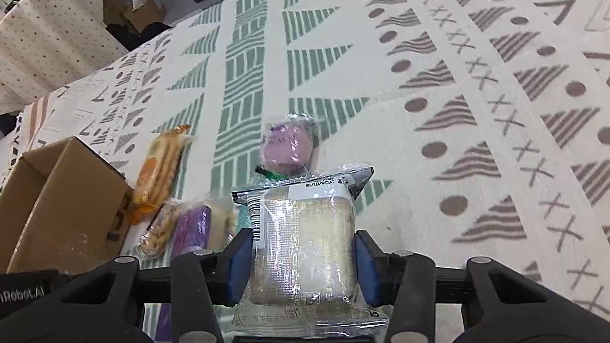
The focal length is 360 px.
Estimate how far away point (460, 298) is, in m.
0.085
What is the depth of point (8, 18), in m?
0.650
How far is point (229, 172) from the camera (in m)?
0.314
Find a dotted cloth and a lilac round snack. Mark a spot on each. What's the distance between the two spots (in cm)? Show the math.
Dotted cloth: pixel (53, 39), depth ≈ 75.9 cm
Lilac round snack: pixel (287, 148), depth ≈ 27.2 cm
Gap across the image ≈ 71.5 cm
Depth gap = 75.9 - 27.2 = 48.7 cm
Straight-line distance = √(gap across the image² + depth gap²) = √(71.5² + 48.7²) = 86.5 cm
